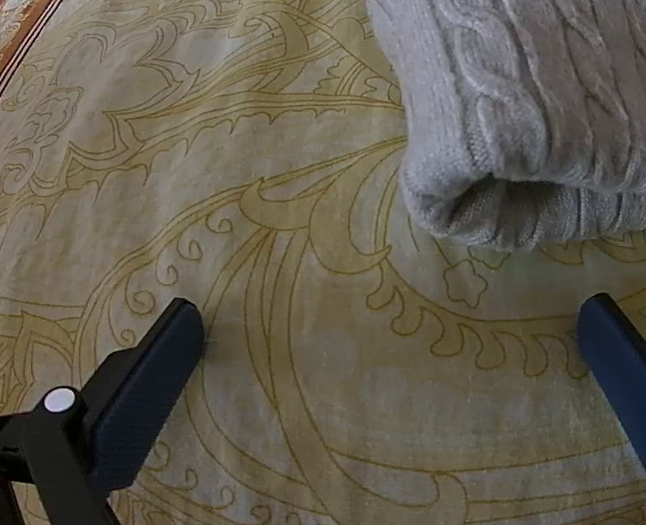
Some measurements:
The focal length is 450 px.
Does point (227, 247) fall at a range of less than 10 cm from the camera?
no
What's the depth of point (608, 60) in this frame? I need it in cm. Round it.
That's 8 cm.
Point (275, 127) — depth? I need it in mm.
Close to 146 mm.
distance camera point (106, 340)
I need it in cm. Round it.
Estimated at 12 cm.
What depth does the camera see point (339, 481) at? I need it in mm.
Somewhere near 101 mm.
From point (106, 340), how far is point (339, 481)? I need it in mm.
I'd say 76 mm.
